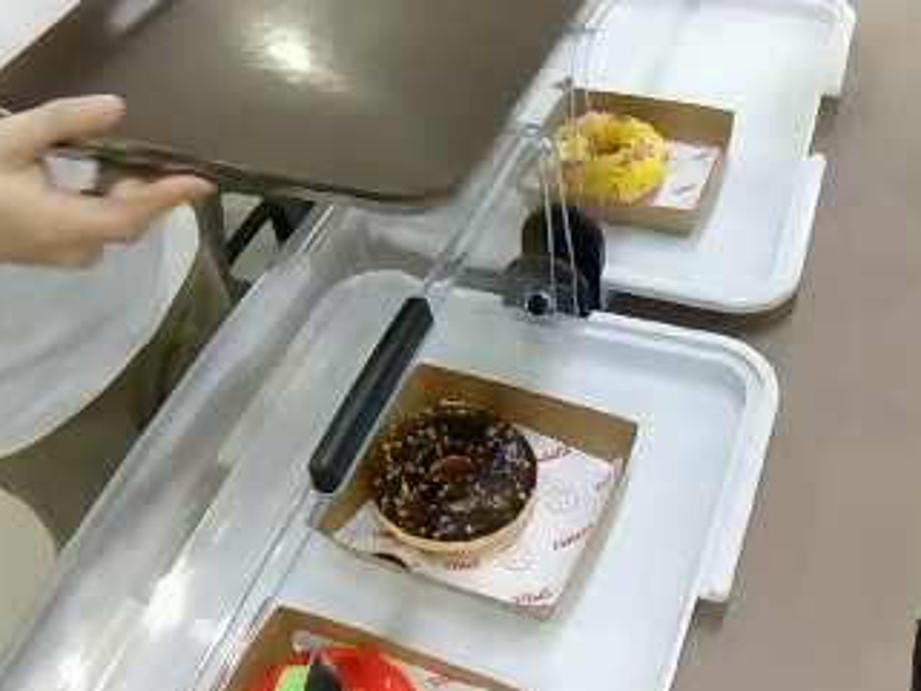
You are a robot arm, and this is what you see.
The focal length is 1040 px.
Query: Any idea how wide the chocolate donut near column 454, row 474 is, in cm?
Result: 8.9cm
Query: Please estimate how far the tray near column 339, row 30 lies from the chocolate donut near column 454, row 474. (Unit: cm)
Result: 24.8cm
